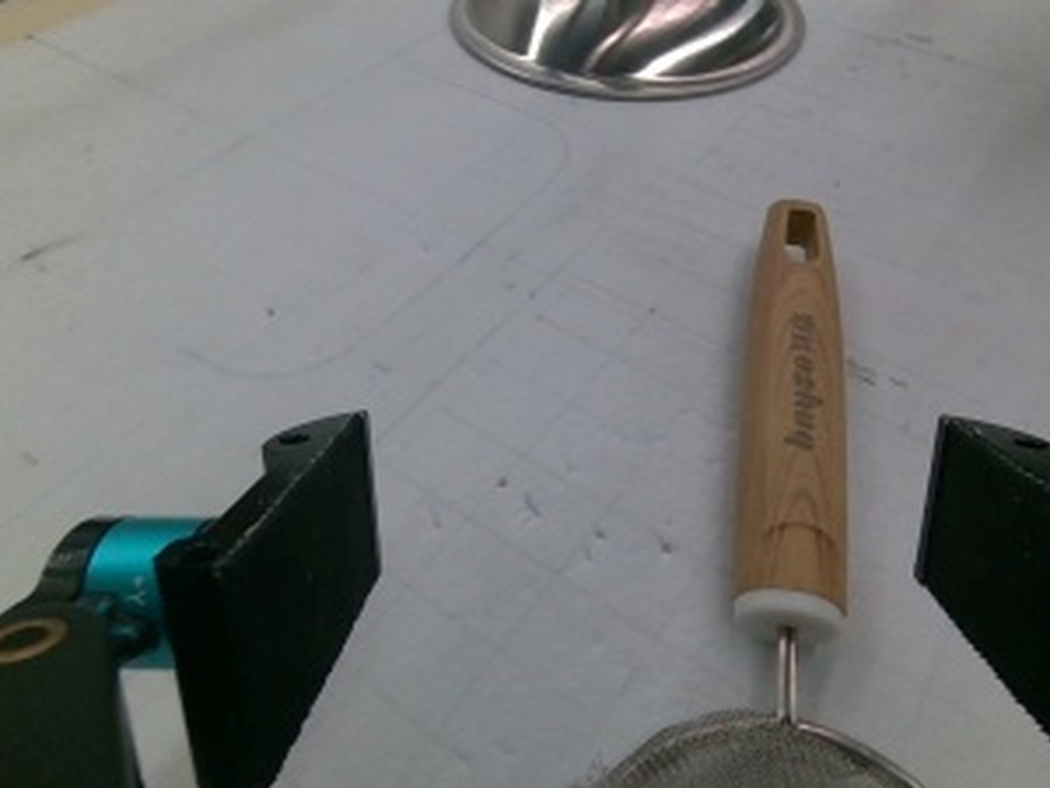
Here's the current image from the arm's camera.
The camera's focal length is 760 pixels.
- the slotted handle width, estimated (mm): 21
